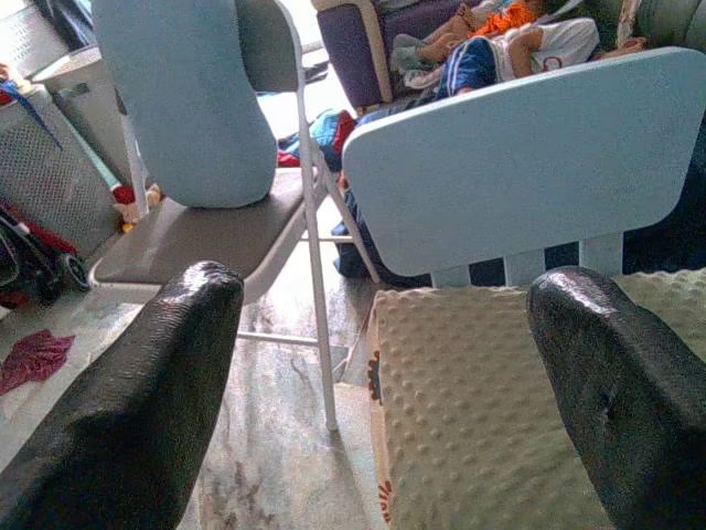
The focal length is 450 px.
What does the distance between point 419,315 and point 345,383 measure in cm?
52.9

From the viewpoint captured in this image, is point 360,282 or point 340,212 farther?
point 360,282

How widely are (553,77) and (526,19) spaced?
49.18 inches

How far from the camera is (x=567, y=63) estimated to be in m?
1.121

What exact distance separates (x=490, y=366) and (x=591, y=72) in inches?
12.22

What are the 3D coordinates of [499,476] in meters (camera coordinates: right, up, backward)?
(0.129, -0.190, -0.406)

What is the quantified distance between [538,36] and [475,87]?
0.647 feet

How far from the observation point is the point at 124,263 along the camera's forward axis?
84.1cm

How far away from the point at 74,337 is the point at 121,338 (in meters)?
1.551

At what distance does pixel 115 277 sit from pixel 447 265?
0.613 metres

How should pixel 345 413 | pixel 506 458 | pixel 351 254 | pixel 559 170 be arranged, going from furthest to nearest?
pixel 351 254
pixel 345 413
pixel 559 170
pixel 506 458

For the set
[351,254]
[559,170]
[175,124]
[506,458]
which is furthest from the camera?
[351,254]

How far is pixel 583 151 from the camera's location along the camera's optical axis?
0.474 meters

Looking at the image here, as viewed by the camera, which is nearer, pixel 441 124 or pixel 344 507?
pixel 441 124

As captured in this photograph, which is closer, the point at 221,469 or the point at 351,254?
the point at 221,469

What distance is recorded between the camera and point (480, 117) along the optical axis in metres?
0.460

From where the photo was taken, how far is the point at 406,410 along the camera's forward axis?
1.540ft

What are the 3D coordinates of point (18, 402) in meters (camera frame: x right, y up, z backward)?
(-0.933, -0.373, -1.236)

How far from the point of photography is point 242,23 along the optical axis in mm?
766

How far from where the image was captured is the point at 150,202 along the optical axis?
3.313ft

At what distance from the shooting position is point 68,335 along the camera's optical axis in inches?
54.41

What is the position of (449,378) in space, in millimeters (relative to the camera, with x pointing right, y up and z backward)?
(98, -117, -473)

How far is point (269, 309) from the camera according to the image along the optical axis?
123.5 cm
